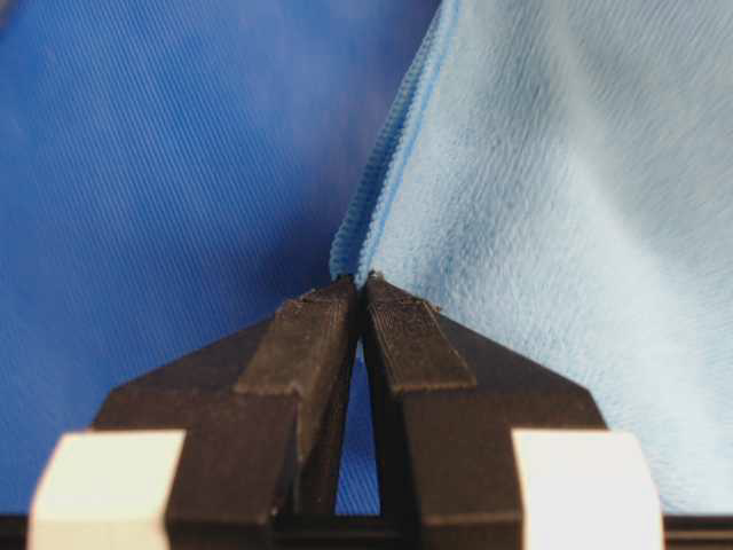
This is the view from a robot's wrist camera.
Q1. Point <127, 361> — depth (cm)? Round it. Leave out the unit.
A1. 18

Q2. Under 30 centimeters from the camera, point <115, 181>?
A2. Yes

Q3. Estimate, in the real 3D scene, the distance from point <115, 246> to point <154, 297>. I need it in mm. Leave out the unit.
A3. 19

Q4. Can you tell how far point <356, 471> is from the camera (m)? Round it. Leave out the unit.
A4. 0.18

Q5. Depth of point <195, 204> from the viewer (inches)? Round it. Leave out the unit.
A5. 8

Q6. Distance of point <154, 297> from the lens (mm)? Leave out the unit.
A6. 189

